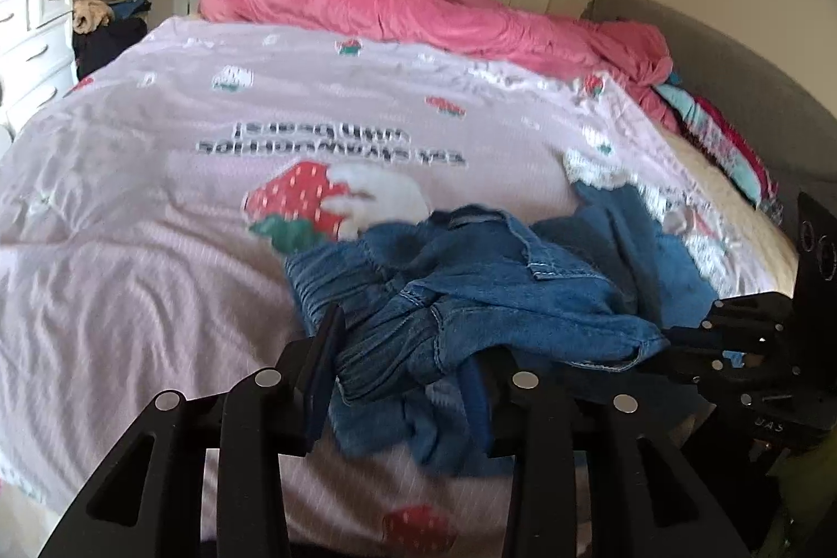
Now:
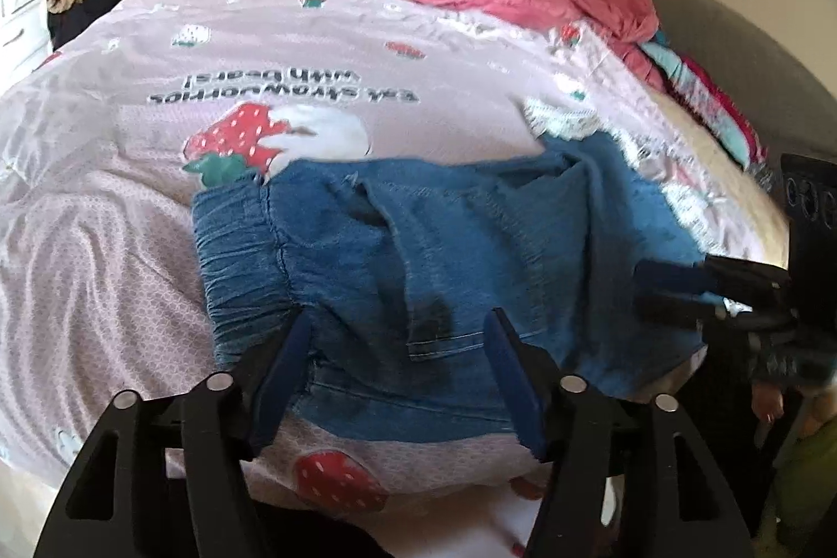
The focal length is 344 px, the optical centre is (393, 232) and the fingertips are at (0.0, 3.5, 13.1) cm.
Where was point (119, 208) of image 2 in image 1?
[184, 268]
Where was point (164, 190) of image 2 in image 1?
[232, 253]
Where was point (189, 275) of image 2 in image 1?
[273, 347]
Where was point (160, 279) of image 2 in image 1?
[241, 350]
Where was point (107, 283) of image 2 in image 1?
[178, 348]
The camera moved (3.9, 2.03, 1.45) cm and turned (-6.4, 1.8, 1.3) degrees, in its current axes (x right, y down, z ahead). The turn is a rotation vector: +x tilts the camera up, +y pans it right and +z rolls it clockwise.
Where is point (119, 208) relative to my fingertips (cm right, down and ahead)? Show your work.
In image 1: (184, 268)
Lens distortion: too large to triangulate
Estimated depth ≈ 16.7 cm
Right of the camera ≈ -17.6 cm
Down from the camera ≈ -1.5 cm
From the fingertips = (right, down, depth) - fingertips = (-17.6, -1.5, 16.7) - (0.0, 3.5, 13.1) = (-17.6, -5.0, 3.6) cm
Would the fingertips close on that exact spot? no
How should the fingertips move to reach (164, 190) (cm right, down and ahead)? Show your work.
In image 1: (232, 253)
Lens distortion: too large to triangulate
Estimated depth ≈ 18.4 cm
Right of the camera ≈ -14.8 cm
Down from the camera ≈ -2.7 cm
From the fingertips = (right, down, depth) - fingertips = (-14.8, -2.7, 18.4) - (0.0, 3.5, 13.1) = (-14.8, -6.2, 5.3) cm
Would the fingertips close on that exact spot? no
